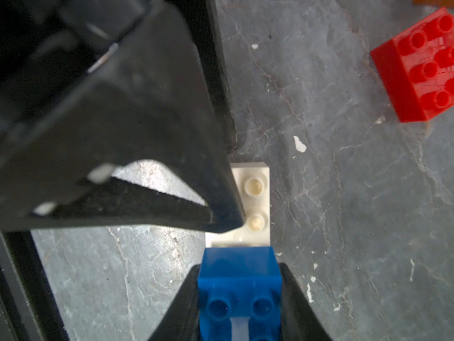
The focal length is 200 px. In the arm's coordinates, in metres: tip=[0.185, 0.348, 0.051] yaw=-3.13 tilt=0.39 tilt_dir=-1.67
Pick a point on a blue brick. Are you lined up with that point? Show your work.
Blue brick: at (239, 270)
Where the gripper would land: (239, 274)
Error right in the image ≈ -0.002 m
Error up in the image ≈ 0.010 m
Image right, in the arm's axes = (cos(yaw), sin(yaw)) = (cos(-3.13), sin(-3.13)) = (-1.000, -0.012)
Image up, in the arm's axes = (-sin(yaw), cos(yaw)) = (0.012, -1.000)
Move = error right × image right + error up × image up = -0.002 × (-1.000, -0.012) + 0.010 × (0.012, -1.000) = (0.002, -0.010) m
New position = tip + move = (0.185, 0.348) + (0.002, -0.010) = (0.187, 0.338) m
Distance to move = √(0.002² + (-0.010)²) = 0.010 m
Lined up (within 0.02 m)? 0.010 < 0.02, so yes
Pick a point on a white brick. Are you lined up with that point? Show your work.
White brick: at (255, 197)
Where the gripper would land: (239, 274)
Error right in the image ≈ 0.006 m
Error up in the image ≈ 0.033 m
Image right, in the arm's axes = (cos(yaw), sin(yaw)) = (cos(-3.13), sin(-3.13)) = (-1.000, -0.012)
Image up, in the arm's axes = (-sin(yaw), cos(yaw)) = (0.012, -1.000)
Move = error right × image right + error up × image up = 0.006 × (-1.000, -0.012) + 0.033 × (0.012, -1.000) = (-0.006, -0.033) m
New position = tip + move = (0.185, 0.348) + (-0.006, -0.033) = (0.179, 0.315) m
Distance to move = √((-0.006)² + (-0.033)²) = 0.034 m
Lined up (within 0.02 m)? 0.034 ≥ 0.02, so no
